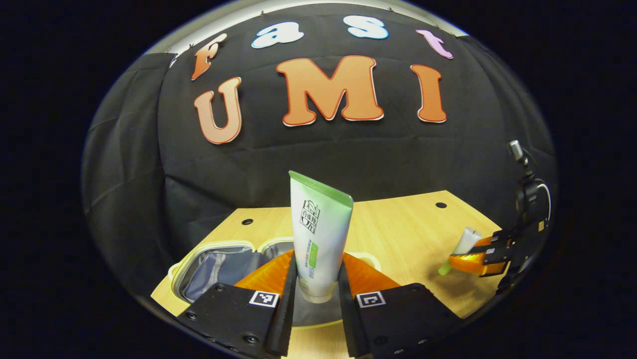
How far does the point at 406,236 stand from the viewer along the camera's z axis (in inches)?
16.67

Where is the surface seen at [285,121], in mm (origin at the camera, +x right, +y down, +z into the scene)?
(-123, -251, 544)

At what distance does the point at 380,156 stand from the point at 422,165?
8.27 inches

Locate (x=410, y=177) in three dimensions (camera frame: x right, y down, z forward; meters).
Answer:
(0.407, -0.017, 0.612)

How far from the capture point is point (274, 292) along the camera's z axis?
2.83 inches

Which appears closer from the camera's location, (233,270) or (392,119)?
(233,270)

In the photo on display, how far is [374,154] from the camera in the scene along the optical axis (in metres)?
0.581

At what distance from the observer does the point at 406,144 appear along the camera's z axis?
1.794 feet

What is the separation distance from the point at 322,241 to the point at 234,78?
0.714 m

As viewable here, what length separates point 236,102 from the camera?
1.624 feet

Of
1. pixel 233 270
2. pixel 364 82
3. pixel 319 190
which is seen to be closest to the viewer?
pixel 319 190

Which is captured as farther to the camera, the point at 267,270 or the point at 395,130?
the point at 395,130

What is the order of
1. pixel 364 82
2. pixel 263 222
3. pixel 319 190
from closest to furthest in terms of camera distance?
1. pixel 319 190
2. pixel 364 82
3. pixel 263 222

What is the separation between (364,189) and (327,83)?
51.1 cm

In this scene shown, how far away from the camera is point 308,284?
4.19 inches

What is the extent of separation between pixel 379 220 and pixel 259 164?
1.817 feet

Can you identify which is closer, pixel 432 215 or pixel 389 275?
pixel 389 275

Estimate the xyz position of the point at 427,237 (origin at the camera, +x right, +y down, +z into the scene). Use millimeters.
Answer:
(352, 207, 389)

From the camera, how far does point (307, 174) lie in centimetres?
64.6

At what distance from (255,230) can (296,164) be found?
13.77 inches

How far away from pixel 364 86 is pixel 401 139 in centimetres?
27.2

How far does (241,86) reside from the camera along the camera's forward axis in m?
0.467

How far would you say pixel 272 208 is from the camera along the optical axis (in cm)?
74.5
